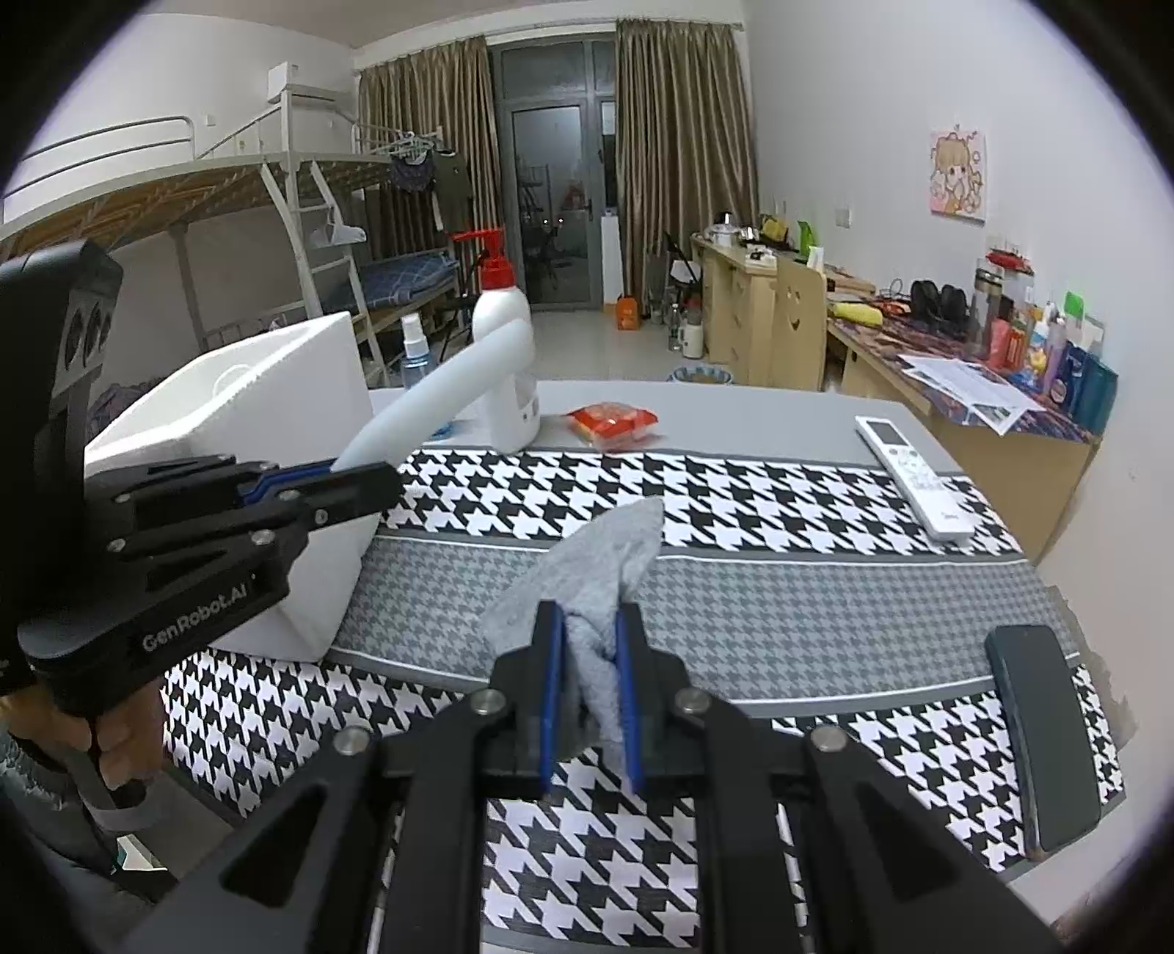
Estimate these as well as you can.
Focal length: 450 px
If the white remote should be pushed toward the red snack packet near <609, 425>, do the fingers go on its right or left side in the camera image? right
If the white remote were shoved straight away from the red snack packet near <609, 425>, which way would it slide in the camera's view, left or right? right
